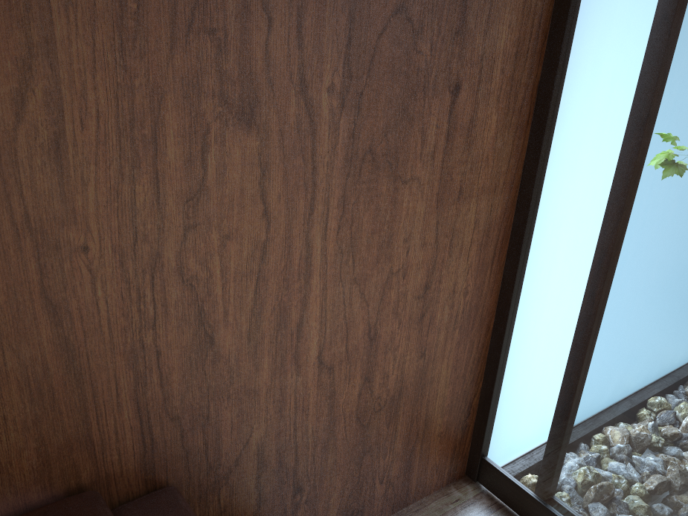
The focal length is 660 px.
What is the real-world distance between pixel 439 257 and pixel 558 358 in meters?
0.44

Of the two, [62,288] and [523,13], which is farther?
[523,13]

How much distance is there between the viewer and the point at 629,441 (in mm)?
1619

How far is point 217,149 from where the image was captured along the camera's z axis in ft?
3.81

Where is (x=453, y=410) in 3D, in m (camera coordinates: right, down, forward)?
(0.32, 0.45, 1.94)

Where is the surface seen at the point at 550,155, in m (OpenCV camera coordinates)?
(0.51, -0.26, 1.65)

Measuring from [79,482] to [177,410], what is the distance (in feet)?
0.72

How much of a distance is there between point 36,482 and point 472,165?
1.14m

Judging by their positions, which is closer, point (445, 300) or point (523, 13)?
point (523, 13)

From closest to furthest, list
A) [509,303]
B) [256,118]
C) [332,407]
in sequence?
[256,118], [332,407], [509,303]

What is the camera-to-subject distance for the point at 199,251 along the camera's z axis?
1.22 metres

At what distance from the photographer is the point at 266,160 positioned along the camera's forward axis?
48.4 inches

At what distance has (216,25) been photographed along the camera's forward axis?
1.08m

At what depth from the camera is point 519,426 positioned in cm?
191

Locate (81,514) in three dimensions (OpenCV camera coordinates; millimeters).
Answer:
(-466, 457, 1166)

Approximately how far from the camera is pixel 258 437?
4.88 feet

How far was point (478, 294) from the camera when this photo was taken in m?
1.80

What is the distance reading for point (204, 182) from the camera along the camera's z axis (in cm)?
117

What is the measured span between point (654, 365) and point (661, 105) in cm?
59

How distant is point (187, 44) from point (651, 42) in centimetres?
96

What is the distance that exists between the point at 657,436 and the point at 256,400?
3.12ft

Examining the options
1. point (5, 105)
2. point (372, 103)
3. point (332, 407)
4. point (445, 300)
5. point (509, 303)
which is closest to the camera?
point (5, 105)
